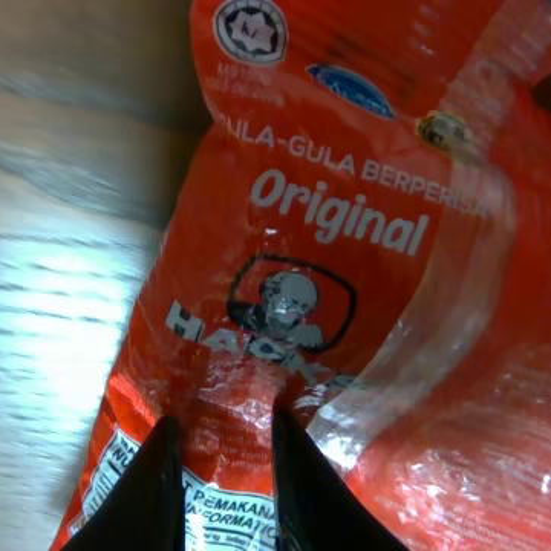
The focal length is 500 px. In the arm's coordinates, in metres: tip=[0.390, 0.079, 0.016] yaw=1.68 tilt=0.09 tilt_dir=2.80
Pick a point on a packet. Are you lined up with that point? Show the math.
Packet: pixel (438, 228)
Going straight down, the gripper lands at: (213, 450)
Gap right in the image ≈ 0.044 m
Gap up in the image ≈ 0.040 m
Image right, in the arm's axes = (cos(yaw), sin(yaw)) = (cos(1.68), sin(1.68)) = (-0.109, 0.994)
Image up, in the arm's axes = (-sin(yaw), cos(yaw)) = (-0.994, -0.109)
Move = gap right · image right + gap up · image up = 0.044 · (-0.109, 0.994) + 0.040 · (-0.994, -0.109) = (-0.045, 0.039) m
New position = tip + move = (0.390, 0.079) + (-0.045, 0.039) = (0.345, 0.118) m
Length of the move = √((-0.045)² + 0.039²) = 0.060 m
Lined up (within 0.02 m)? 0.060 ≥ 0.02, so no
